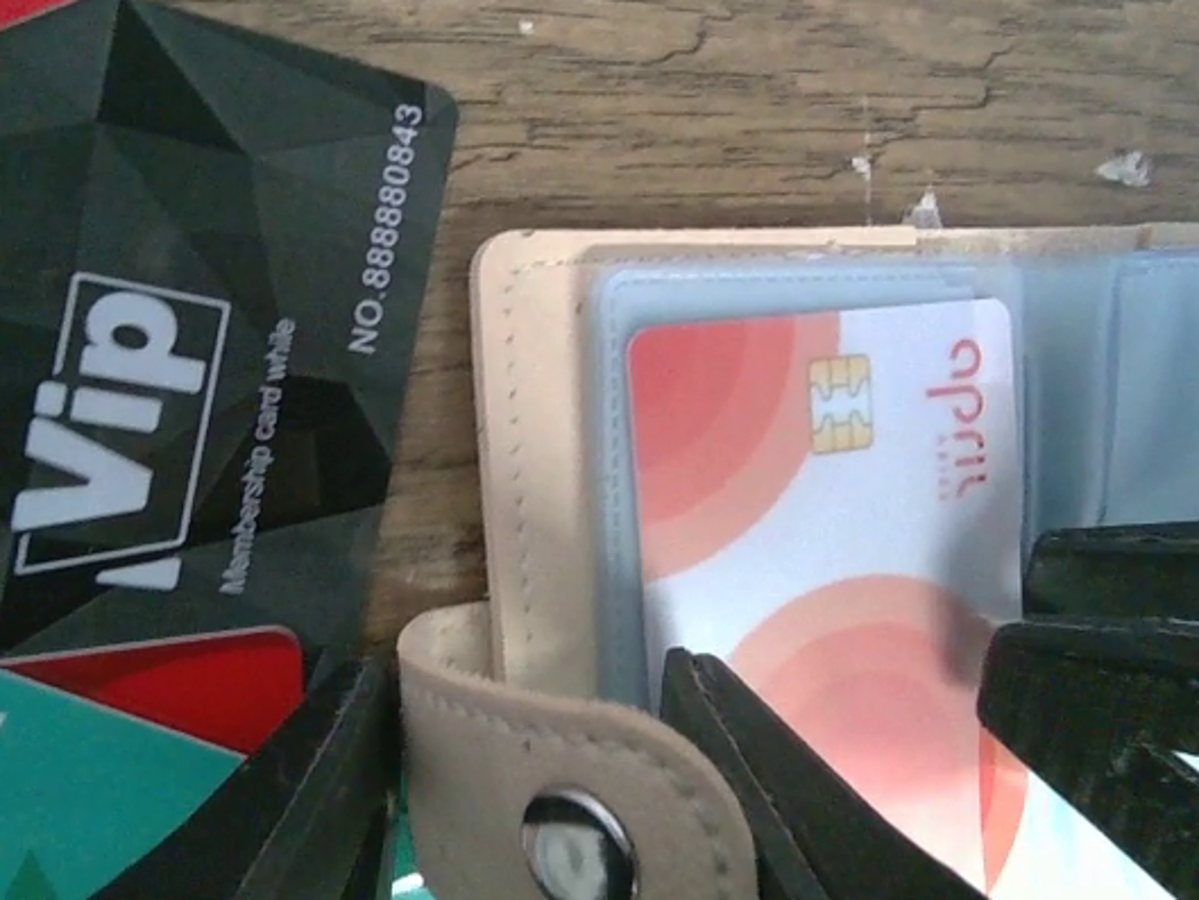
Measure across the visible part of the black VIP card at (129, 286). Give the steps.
Physical span ≈ 6.4 cm
Edges: (60, 649), (182, 14)
Span in pixels = √((182 - 60)² + (649 - 14)²) = 647 px
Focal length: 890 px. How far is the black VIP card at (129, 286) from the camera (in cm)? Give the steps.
Depth = focal length · physical span / span in pixels = 890 · 6.4 / 647 = 8.8 cm
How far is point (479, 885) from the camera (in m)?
0.080
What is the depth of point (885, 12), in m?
0.115
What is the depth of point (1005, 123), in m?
0.123
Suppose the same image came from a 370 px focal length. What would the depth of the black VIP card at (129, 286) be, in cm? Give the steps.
Depth = focal length · physical span / span in pixels = 370 · 6.4 / 647 = 3.7 cm
